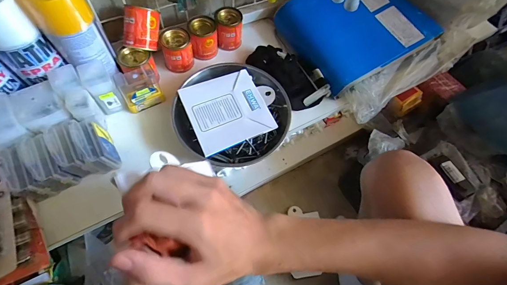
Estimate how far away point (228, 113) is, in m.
0.461
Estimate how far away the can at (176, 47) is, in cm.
51.3
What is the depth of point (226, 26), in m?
0.530
